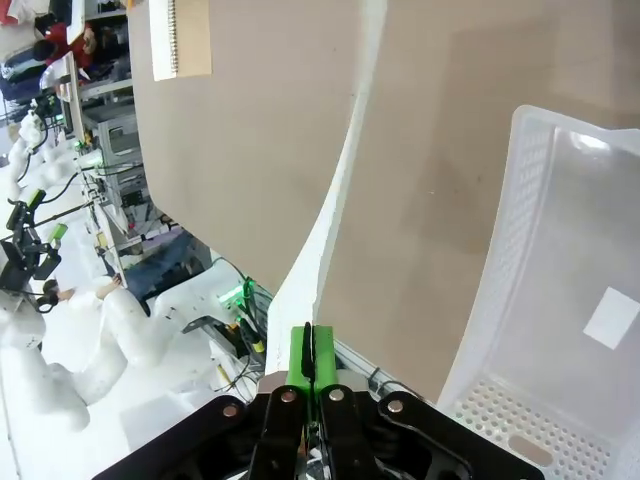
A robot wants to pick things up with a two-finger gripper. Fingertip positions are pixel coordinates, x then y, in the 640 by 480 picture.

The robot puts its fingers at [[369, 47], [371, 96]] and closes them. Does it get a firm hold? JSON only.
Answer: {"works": false, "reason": "slips"}

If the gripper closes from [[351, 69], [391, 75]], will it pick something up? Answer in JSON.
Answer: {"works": true}

